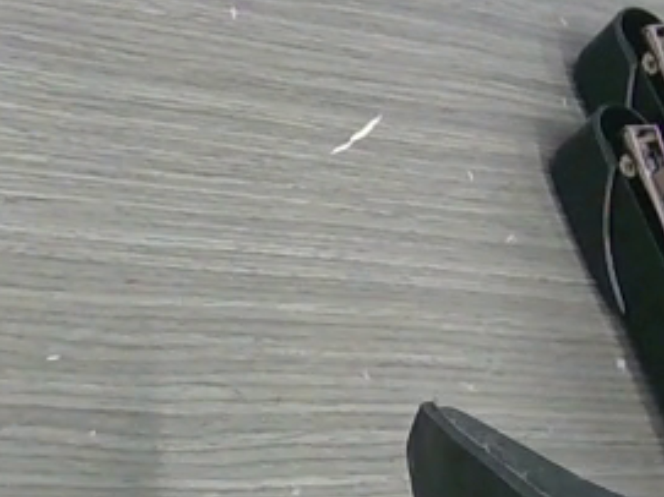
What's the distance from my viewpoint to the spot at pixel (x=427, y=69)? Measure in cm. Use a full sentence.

Seen from the camera, the spot at pixel (x=427, y=69) lies at a depth of 34.2 centimetres.

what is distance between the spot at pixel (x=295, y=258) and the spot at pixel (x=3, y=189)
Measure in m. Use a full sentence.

The distance of the spot at pixel (x=295, y=258) from the spot at pixel (x=3, y=189) is about 0.088 metres.

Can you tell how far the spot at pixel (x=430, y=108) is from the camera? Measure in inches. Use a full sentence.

The spot at pixel (x=430, y=108) has a depth from the camera of 13.2 inches.

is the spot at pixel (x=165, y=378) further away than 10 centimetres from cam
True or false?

True.

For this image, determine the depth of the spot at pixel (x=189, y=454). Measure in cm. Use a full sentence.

The z-distance from the camera to the spot at pixel (x=189, y=454) is 24.8 centimetres.

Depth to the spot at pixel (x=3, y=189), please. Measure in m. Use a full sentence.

The spot at pixel (x=3, y=189) lies at roughly 0.252 metres from the camera.

